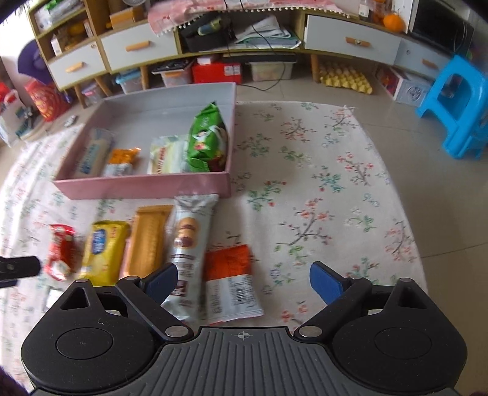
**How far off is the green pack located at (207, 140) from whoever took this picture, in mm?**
228 millimetres

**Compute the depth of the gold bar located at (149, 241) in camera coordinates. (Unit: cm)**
19.3 centimetres

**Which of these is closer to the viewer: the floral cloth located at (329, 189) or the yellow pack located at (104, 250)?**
the yellow pack

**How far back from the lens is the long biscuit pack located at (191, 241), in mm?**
200 millimetres

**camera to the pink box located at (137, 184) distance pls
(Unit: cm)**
23.0 centimetres

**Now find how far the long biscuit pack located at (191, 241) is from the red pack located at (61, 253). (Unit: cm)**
16.0 centimetres

